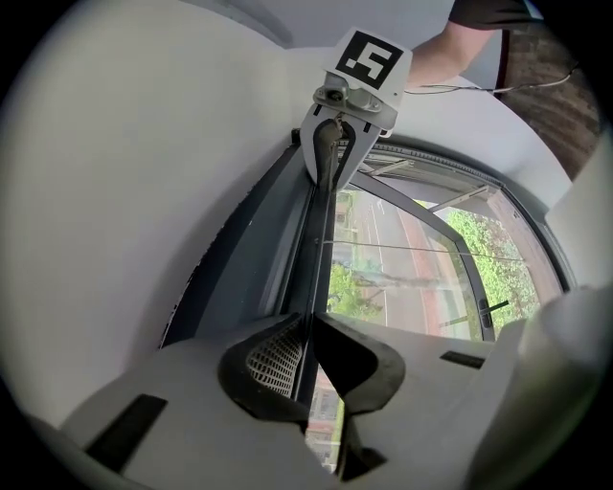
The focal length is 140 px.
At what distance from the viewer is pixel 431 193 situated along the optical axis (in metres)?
0.444

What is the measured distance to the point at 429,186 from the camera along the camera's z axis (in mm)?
426

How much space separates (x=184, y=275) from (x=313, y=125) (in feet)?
0.725

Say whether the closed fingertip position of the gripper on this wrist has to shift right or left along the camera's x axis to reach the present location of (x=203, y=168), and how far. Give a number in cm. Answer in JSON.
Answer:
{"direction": "left", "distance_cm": 9.6}

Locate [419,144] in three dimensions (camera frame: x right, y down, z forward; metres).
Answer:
(0.384, -0.340, 0.359)

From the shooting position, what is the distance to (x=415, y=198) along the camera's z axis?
48.1 cm

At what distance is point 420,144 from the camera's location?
357 millimetres

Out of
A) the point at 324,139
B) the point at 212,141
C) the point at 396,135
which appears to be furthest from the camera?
the point at 396,135

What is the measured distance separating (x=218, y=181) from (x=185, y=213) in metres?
0.049

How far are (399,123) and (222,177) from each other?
53.7cm

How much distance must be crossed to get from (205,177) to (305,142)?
5.21 inches

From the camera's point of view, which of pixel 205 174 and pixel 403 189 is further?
pixel 403 189

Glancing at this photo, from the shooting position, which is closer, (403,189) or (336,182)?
(336,182)

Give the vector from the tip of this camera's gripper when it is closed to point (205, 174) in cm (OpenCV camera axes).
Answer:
(-9.6, -11.5, -0.5)

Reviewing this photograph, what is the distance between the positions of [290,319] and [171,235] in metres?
0.106

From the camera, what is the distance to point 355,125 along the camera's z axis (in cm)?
13.6

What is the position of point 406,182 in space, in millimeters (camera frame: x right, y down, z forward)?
(370, -229, 446)

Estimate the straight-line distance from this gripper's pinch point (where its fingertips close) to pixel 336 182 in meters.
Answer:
0.157

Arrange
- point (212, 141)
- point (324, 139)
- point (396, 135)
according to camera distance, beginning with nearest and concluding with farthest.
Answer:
point (212, 141) < point (324, 139) < point (396, 135)

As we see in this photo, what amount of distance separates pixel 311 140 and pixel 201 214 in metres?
0.158

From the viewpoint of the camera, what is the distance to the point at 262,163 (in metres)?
0.203

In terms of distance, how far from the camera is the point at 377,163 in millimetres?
415

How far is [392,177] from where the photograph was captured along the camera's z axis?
449 millimetres

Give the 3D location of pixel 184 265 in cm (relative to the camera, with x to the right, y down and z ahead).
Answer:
(-9.8, 1.7, 9.6)

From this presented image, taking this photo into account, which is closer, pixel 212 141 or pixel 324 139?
pixel 212 141

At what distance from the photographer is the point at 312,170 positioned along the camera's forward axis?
18.1 centimetres
